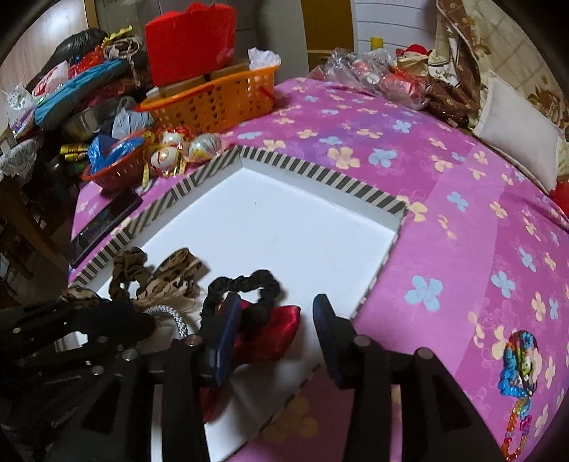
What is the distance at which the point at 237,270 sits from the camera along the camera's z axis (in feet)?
0.63

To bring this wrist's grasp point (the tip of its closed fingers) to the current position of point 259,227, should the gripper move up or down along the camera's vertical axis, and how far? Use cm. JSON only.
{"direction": "up", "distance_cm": 5.3}

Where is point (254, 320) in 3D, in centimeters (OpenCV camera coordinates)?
(-1.2, 4.7, 12.5)

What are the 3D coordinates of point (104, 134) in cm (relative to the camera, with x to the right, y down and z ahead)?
(-83.2, -53.4, 71.8)

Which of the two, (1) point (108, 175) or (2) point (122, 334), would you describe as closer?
(2) point (122, 334)

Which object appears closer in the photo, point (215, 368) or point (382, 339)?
point (215, 368)

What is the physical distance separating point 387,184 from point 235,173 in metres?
0.20

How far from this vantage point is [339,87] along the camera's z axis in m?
0.56

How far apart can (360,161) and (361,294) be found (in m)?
0.20

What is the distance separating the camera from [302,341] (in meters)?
0.15

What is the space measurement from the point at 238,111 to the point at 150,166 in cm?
22.9

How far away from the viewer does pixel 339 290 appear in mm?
167

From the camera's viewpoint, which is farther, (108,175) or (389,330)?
(108,175)

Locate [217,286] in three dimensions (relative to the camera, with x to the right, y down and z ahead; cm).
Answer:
(-4.6, 3.5, 17.0)

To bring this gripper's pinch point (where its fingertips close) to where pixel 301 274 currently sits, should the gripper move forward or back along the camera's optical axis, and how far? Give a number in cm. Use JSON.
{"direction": "forward", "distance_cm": 5.1}

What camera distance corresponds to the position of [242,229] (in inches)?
8.71

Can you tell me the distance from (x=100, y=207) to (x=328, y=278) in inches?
15.85

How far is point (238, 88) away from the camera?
1.198 ft

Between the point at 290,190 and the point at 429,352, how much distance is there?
218 millimetres

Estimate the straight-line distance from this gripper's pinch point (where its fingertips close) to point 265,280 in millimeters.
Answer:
34

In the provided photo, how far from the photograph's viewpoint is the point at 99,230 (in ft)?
0.83

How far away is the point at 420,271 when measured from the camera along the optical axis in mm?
165

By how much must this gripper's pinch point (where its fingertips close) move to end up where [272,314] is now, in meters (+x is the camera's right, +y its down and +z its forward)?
(-0.002, 0.008, 0.002)

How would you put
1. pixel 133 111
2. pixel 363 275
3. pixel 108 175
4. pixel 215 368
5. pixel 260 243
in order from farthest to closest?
pixel 133 111, pixel 108 175, pixel 260 243, pixel 363 275, pixel 215 368

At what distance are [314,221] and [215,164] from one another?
5.77 inches

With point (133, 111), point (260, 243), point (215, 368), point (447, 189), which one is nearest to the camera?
point (215, 368)

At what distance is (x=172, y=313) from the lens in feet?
0.49
